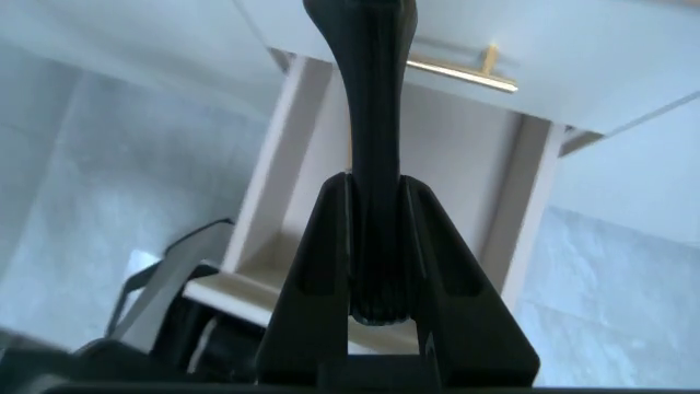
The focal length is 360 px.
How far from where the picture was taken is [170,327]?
76.4 cm

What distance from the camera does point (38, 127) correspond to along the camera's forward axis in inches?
40.75

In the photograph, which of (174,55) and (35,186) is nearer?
(174,55)

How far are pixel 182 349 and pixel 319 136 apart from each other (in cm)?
54.7

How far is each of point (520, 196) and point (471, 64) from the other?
8.65 inches

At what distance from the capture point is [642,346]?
2.882 ft

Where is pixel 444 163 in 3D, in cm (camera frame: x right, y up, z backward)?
(15.8, 5.3, -58.9)

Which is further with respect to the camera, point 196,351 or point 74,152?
point 74,152

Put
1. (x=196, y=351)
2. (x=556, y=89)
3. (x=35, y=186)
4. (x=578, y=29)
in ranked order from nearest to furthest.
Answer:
(x=578, y=29) → (x=556, y=89) → (x=196, y=351) → (x=35, y=186)

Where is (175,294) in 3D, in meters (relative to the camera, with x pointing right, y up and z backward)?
(-0.369, -0.211, -0.762)

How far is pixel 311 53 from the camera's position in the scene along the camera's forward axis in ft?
1.450

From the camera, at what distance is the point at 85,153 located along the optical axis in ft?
3.724

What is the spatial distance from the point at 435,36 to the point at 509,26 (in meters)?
0.066

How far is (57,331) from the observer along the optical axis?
113.0 cm

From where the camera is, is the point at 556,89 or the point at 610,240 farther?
the point at 610,240

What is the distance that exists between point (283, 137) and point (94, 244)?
3.236 feet

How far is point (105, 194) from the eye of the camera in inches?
44.11

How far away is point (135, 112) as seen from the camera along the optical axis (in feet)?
3.682

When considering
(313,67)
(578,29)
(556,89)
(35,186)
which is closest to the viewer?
(578,29)

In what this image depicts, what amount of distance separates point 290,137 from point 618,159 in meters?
0.456

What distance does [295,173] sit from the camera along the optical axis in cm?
58.2

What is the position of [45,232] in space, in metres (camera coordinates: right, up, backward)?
(-0.976, -0.117, -1.146)

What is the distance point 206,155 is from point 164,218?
0.230 metres
